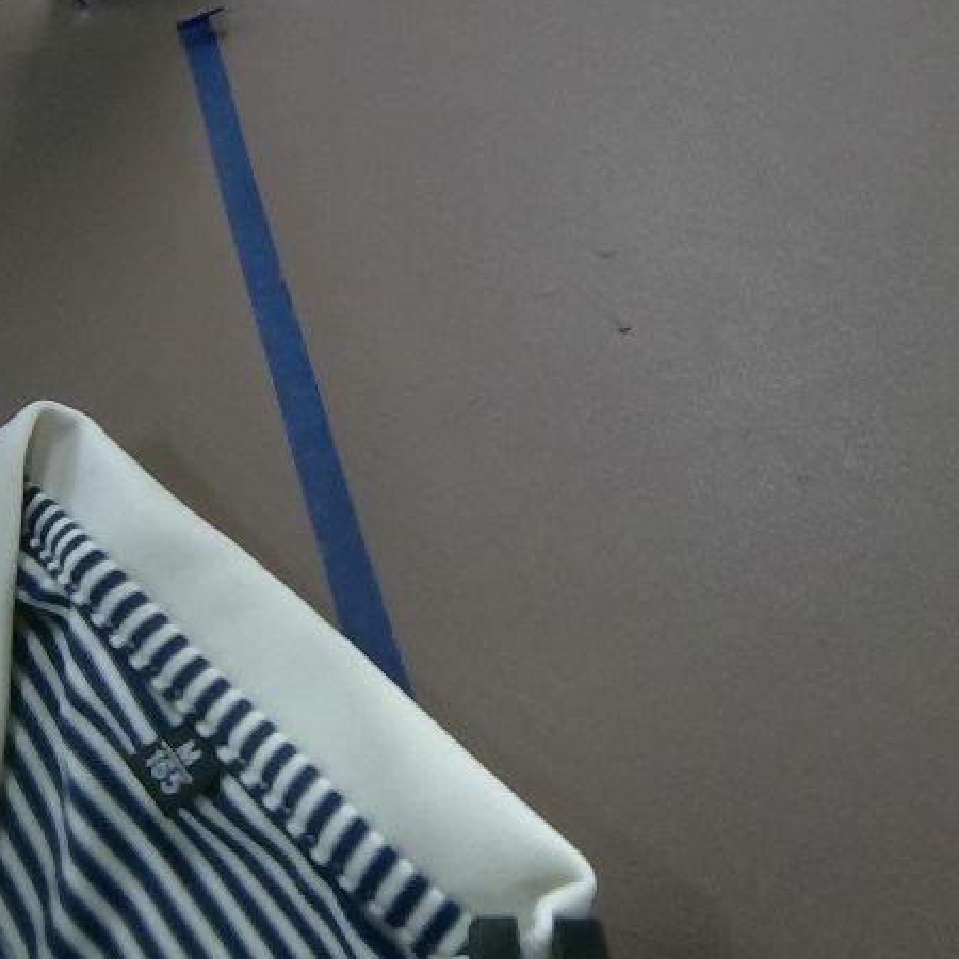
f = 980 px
Quick check: width of the size tag @ (177, 768) (centimetres)?
Answer: 1.3 cm
